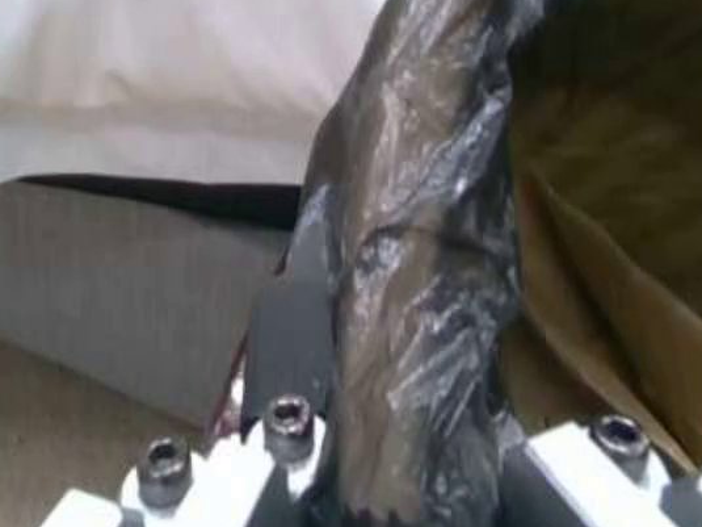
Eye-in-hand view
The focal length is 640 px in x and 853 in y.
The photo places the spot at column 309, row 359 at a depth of 4.3 inches.
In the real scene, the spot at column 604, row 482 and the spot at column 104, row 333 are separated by 20.1 inches, point to point.
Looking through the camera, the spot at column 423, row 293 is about 4.2 inches away.
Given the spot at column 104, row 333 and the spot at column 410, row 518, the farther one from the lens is the spot at column 104, row 333.
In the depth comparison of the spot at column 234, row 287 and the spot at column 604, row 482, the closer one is the spot at column 604, row 482.
